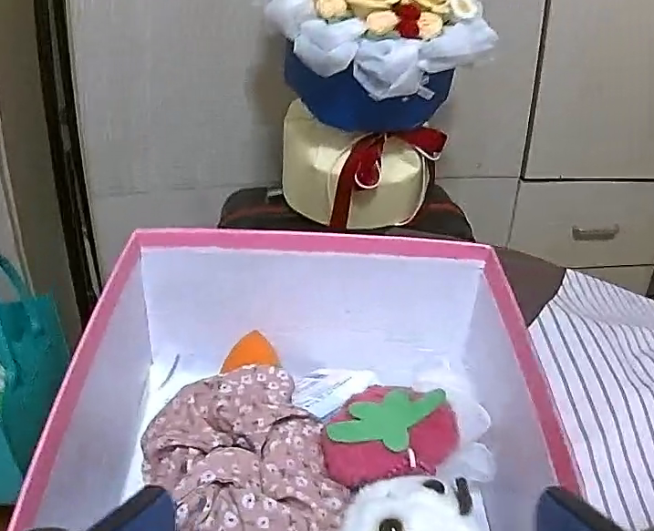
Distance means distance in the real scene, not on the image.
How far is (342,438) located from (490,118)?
84.8 cm

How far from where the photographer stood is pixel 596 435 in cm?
39.3

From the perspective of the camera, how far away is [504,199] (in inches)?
44.25

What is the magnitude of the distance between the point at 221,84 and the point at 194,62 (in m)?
0.051

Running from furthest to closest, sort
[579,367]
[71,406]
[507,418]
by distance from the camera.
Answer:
[579,367], [507,418], [71,406]

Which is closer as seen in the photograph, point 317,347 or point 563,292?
point 317,347

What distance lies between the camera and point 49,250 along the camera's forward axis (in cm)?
121.8

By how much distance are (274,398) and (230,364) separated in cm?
7.0

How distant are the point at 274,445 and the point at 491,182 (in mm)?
889

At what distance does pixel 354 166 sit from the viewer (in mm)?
810

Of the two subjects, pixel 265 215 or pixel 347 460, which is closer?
pixel 347 460

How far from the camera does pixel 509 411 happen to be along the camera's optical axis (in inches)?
12.50

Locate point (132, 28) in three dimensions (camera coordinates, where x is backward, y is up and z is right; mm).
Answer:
(-879, 332, -267)

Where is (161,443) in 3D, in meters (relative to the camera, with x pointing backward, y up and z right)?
(-0.301, -0.081, -0.077)

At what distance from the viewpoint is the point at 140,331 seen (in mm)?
380

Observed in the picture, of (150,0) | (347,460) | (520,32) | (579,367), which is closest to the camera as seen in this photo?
(347,460)

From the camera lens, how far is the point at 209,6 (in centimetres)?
88.2

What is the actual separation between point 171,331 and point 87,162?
25.83 inches

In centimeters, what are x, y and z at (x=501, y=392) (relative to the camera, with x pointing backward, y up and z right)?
(-33.2, -6.3, 8.8)

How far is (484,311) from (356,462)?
0.128 meters

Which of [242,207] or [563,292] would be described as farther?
[242,207]

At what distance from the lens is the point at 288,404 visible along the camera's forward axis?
1.063 ft

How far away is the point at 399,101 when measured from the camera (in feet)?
2.443
